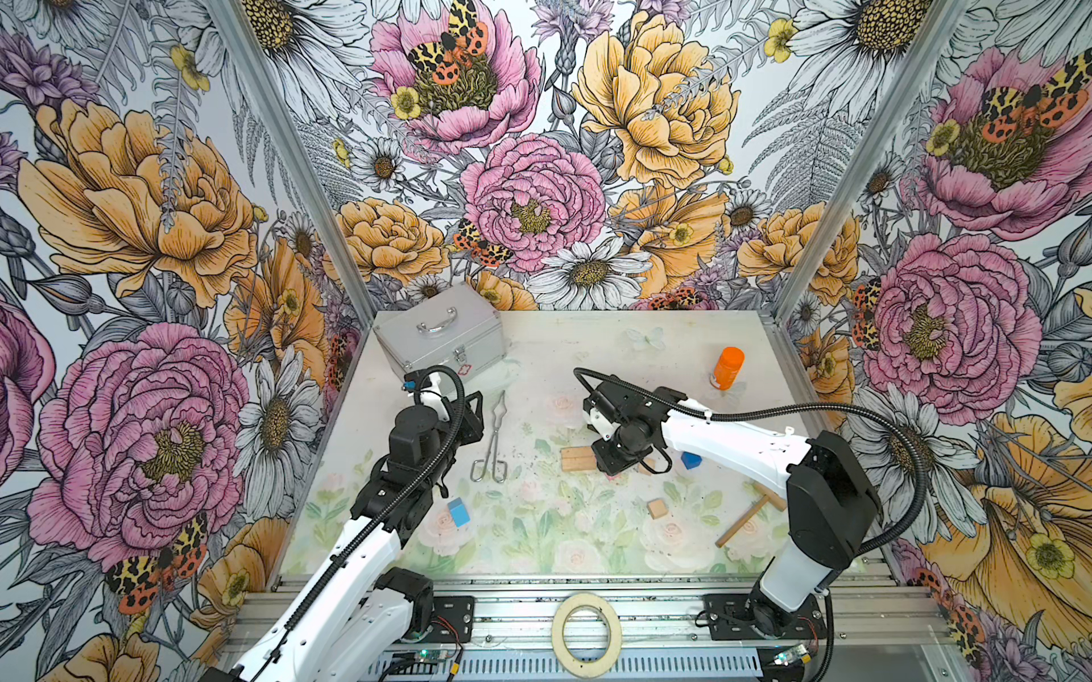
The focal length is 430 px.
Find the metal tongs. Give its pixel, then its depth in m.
(499, 466), 0.932 m
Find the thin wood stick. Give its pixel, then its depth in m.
(740, 522), 0.859 m
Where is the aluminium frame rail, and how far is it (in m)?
(469, 613), 0.752 m
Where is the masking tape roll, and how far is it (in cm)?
(593, 599), 74.8 cm
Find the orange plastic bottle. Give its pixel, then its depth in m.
(732, 359), 1.015 m
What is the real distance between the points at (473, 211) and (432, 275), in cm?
23.5
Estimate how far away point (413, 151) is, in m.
0.909
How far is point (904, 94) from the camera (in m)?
0.811
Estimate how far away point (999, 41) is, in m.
0.660
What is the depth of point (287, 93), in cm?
82.0
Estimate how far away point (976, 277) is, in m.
0.699
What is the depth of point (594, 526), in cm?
86.0
